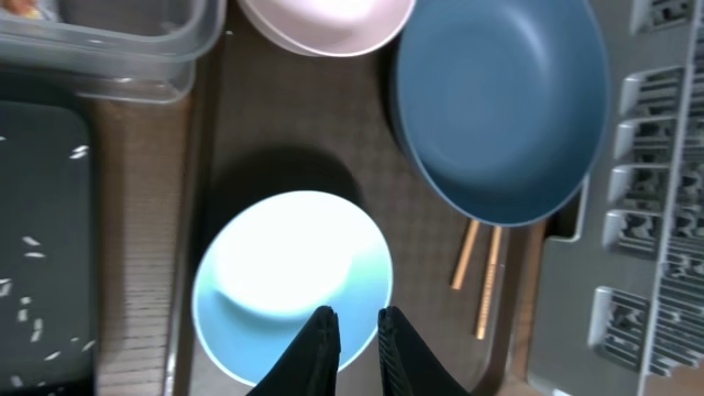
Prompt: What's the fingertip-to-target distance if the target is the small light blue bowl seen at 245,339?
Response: Roughly 6.3 inches.

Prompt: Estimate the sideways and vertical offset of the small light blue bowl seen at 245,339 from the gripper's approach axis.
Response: Left: 2.7 inches / down: 4.3 inches.

